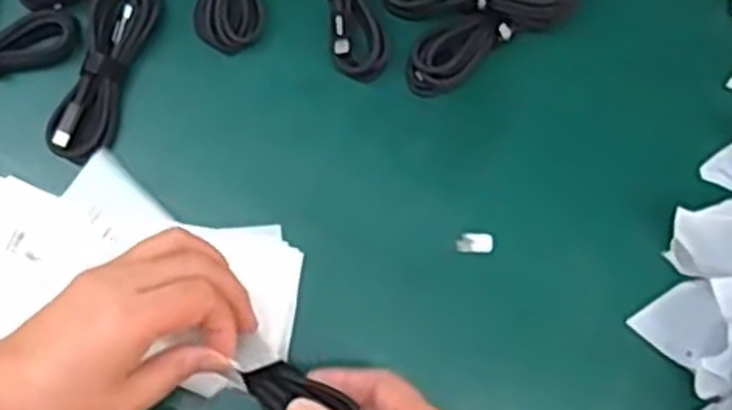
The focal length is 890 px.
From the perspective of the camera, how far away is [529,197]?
0.543 m

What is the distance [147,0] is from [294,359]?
228 mm

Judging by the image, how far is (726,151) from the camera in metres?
0.547

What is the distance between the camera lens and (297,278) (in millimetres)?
517

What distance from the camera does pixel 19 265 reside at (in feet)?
1.627

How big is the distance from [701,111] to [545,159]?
9.7 centimetres

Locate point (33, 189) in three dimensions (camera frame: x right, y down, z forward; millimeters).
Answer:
(-193, -9, 501)

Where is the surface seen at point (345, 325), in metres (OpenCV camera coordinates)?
(-0.012, 0.069, 0.520)

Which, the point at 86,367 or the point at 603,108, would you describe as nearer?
the point at 86,367

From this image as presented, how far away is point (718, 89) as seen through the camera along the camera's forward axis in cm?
55.6

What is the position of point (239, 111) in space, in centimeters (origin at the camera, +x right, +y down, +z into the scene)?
(-7.7, -5.7, 53.7)

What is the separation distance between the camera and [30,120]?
1.701ft

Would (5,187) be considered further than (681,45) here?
No

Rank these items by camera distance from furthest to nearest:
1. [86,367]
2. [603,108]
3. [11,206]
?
[603,108], [11,206], [86,367]

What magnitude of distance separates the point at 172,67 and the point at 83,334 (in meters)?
0.215

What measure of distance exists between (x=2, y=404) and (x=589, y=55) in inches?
15.06

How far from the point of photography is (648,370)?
52.9 centimetres

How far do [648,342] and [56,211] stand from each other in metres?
0.346

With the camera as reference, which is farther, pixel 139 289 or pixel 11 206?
pixel 11 206

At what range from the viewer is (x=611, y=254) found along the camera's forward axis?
1.772 feet

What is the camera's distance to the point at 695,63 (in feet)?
1.816

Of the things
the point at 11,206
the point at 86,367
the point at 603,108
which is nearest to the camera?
the point at 86,367

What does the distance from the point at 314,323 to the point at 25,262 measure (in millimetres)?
170
